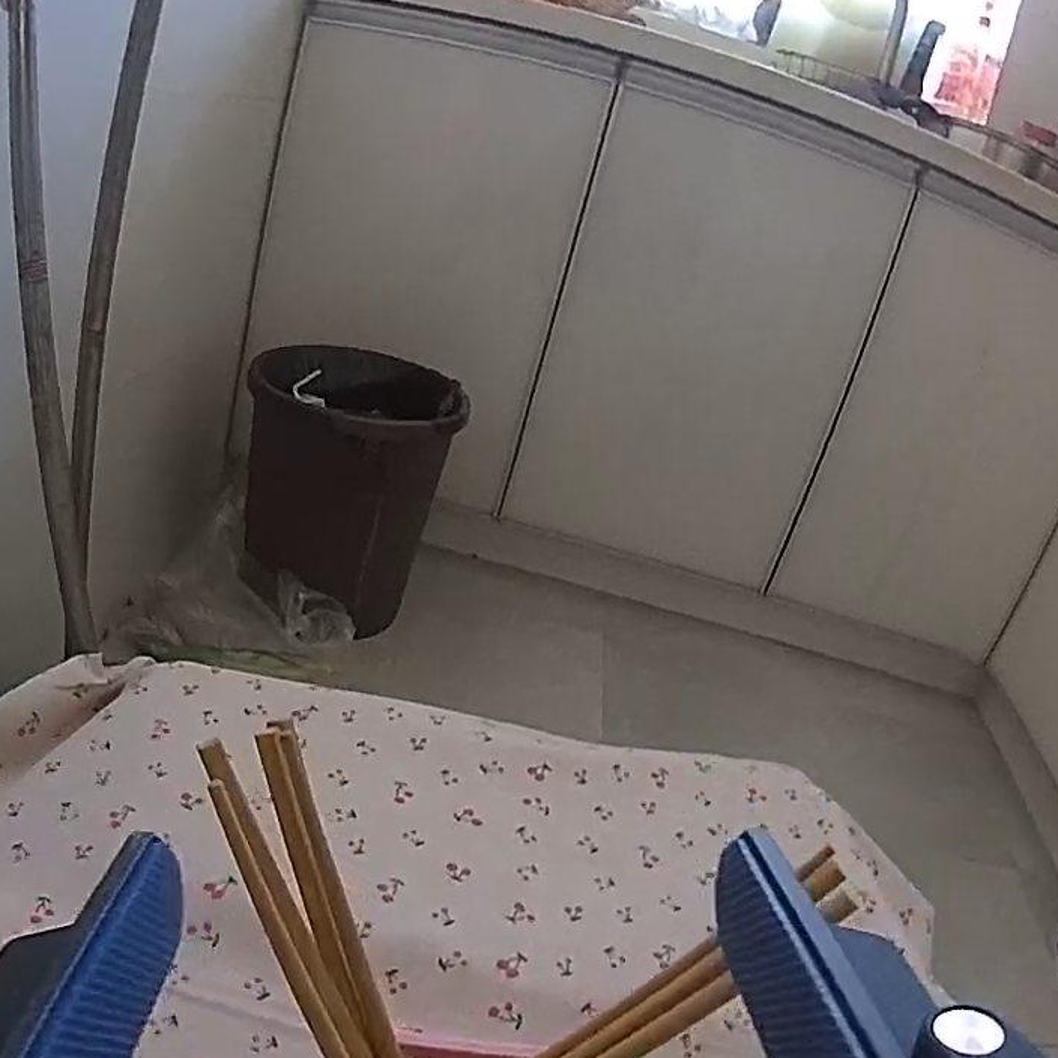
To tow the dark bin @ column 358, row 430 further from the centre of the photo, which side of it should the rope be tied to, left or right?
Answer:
left
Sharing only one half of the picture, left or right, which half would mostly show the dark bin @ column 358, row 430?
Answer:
left
